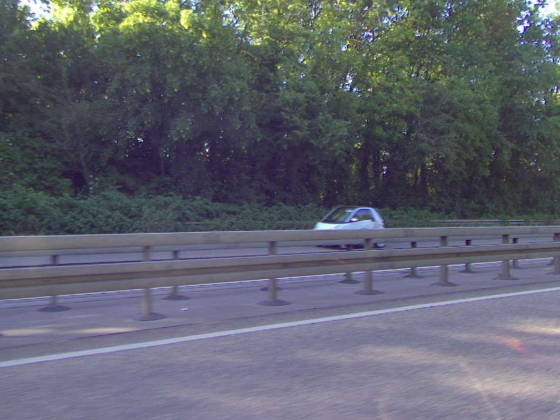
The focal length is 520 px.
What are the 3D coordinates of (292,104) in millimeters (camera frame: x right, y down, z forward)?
(593, -5161, 26680)

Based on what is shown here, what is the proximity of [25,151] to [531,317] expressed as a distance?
64.0ft

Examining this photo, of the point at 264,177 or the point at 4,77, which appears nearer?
the point at 4,77

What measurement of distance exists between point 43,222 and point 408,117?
80.3 ft

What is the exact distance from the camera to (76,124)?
21604 mm

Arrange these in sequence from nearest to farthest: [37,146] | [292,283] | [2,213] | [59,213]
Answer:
[292,283] < [2,213] < [59,213] < [37,146]

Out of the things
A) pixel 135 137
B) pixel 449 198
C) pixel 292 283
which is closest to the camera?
pixel 292 283

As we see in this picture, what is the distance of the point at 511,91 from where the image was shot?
127 ft

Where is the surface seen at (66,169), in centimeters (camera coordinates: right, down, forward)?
(-983, -178, 2284)

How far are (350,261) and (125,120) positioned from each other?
56.1 ft

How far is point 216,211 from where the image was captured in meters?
23.3

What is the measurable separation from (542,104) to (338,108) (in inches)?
839

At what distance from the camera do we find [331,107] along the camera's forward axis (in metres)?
29.9

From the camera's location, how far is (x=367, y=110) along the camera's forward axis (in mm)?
31951

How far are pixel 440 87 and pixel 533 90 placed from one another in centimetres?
766

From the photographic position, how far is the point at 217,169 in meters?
27.4

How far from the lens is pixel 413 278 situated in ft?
34.9

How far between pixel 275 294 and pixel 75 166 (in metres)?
16.8

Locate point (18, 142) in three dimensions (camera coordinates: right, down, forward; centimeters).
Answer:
(-1099, -274, 2050)

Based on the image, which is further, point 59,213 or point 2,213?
point 59,213

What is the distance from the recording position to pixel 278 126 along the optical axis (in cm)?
2772

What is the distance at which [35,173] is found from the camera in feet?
67.8

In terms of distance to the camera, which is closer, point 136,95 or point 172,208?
point 172,208
